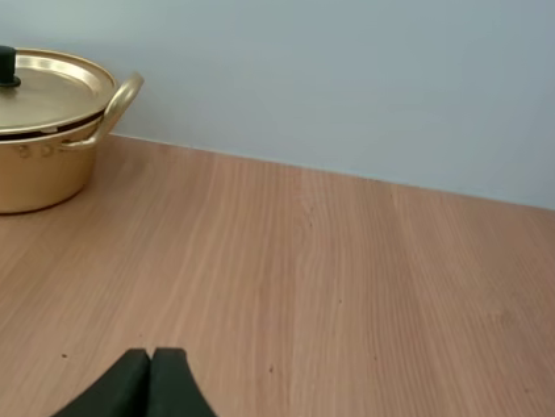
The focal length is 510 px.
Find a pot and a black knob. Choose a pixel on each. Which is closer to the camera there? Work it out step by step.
Pot: pixel (3, 124), depth ≈ 32.5 cm
Black knob: pixel (0, 58), depth ≈ 35.8 cm
Compare the depths: 32.5 < 35.8
Closer: pot
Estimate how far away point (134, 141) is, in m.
0.490
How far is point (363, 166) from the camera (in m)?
0.475
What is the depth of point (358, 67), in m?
0.425
